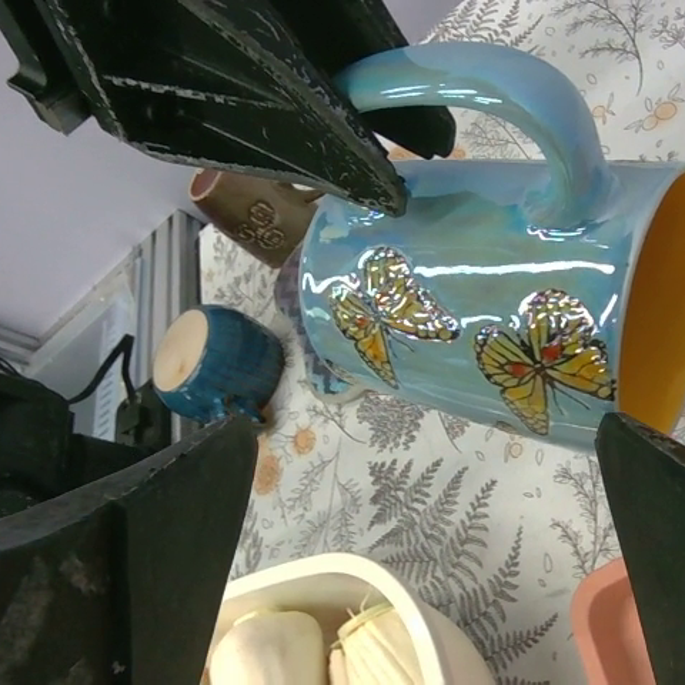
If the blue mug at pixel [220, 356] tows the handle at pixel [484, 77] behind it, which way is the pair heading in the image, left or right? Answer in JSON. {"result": "left"}
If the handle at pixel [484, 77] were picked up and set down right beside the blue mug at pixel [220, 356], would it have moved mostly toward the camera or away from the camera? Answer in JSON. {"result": "away from the camera"}
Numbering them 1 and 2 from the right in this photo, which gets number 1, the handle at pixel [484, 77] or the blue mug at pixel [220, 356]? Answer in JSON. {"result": "the handle"}
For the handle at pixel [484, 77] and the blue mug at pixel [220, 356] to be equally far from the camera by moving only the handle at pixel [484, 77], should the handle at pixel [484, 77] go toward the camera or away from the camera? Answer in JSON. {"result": "away from the camera"}
